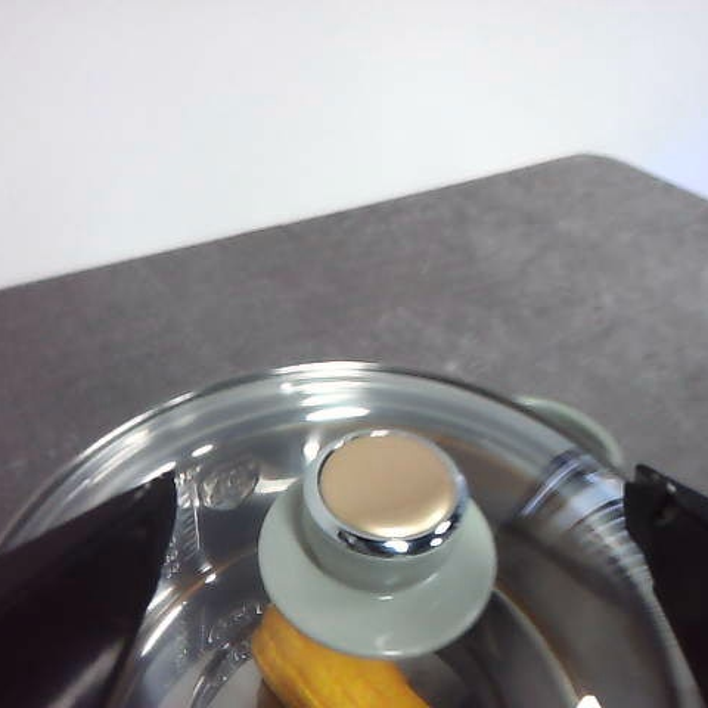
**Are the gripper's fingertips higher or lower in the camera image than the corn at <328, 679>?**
higher

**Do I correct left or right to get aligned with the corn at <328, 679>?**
left

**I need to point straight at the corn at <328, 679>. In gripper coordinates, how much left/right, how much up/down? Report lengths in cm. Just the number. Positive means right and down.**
(-2.8, 12.3)

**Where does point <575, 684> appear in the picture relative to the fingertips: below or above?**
below

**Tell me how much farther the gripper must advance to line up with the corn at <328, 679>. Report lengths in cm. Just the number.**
7.2

